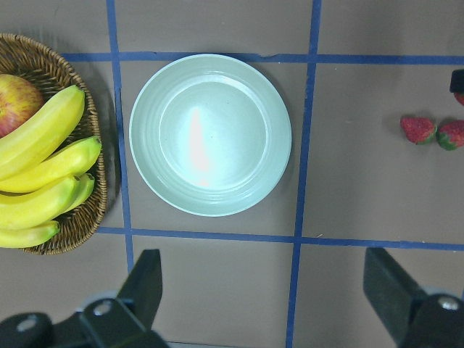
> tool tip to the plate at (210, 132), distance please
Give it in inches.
The straight-line distance between the gripper tips and the plate at (210, 132) is 11.2 in.
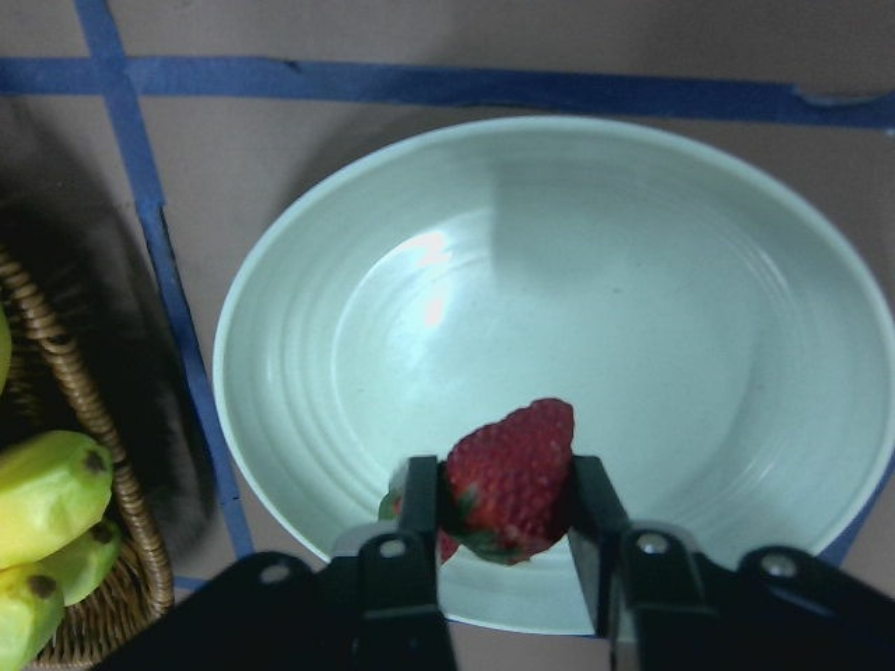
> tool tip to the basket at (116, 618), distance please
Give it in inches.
The straight-line distance between the gripper tips and the basket at (116, 618) is 8.3 in.
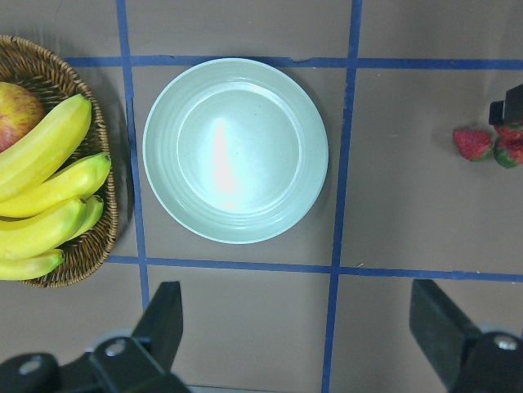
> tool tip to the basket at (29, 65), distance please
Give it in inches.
The straight-line distance between the gripper tips and the basket at (29, 65) is 15.6 in.
